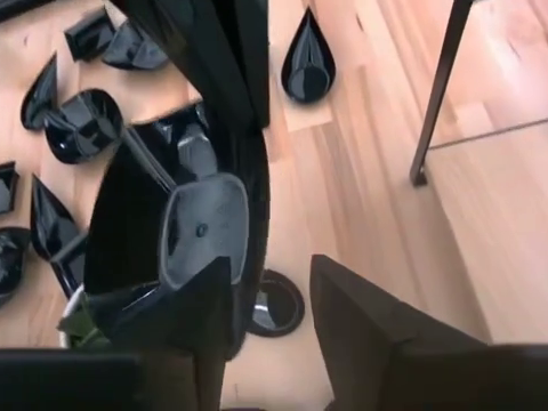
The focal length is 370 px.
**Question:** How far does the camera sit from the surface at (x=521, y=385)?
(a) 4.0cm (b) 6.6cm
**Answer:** (a) 4.0cm

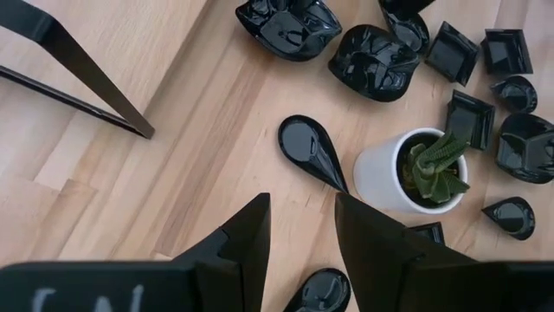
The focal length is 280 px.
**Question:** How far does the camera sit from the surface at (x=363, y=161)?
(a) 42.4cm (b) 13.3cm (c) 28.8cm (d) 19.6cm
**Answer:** (c) 28.8cm

